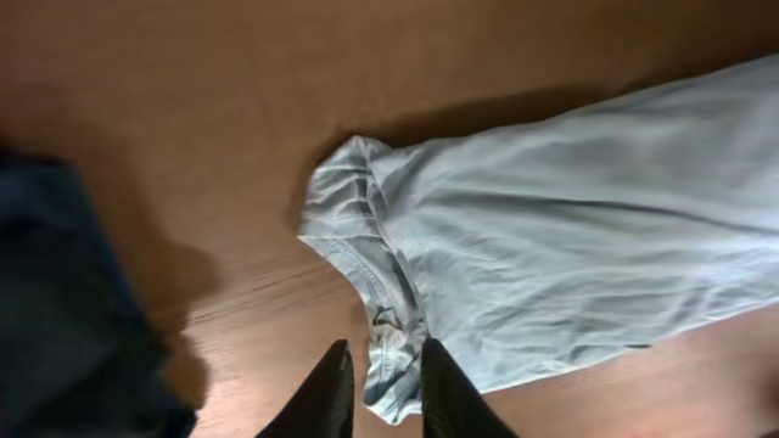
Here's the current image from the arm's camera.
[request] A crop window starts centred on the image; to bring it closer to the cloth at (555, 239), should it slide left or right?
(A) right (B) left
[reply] A
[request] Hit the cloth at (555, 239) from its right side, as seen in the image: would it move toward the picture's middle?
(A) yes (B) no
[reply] A
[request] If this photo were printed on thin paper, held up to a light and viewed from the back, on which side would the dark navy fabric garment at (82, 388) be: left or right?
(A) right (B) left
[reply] A
